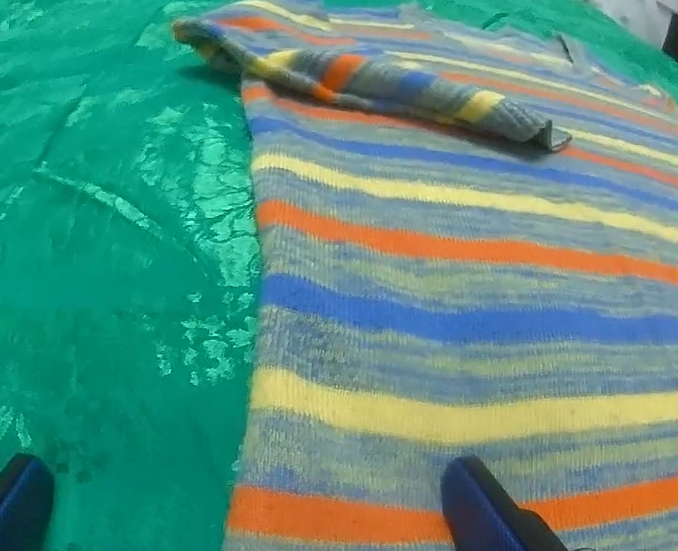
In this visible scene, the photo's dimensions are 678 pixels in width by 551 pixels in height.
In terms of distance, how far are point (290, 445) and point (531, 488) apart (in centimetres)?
5.6

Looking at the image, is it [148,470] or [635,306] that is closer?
[148,470]

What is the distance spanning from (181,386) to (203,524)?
3.3 cm

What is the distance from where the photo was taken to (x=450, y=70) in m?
0.26

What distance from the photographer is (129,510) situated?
0.260 ft

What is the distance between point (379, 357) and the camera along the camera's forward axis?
0.11 meters

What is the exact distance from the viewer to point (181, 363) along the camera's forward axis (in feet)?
0.34

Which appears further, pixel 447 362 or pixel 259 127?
pixel 259 127

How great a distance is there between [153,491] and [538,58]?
0.39m

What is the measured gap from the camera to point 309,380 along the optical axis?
10.3cm

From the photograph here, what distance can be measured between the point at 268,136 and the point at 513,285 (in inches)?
3.84

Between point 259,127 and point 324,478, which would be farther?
point 259,127

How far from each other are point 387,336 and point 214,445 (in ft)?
0.16

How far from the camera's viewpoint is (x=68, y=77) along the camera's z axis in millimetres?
214

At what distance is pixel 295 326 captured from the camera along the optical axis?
11.2 centimetres

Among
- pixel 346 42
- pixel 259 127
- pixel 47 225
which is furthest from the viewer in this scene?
pixel 346 42

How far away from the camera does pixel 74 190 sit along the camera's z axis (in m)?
0.14

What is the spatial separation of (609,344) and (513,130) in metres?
0.10

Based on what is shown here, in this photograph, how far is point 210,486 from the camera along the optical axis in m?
0.09

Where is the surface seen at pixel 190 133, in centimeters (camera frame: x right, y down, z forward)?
(-5.6, -5.7, 17.4)

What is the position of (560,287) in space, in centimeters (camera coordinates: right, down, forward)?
(7.0, 0.2, 13.6)

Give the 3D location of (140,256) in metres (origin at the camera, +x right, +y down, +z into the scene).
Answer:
(-0.056, -0.006, 0.127)

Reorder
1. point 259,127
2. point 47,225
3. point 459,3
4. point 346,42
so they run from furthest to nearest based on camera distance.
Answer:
point 459,3 → point 346,42 → point 259,127 → point 47,225
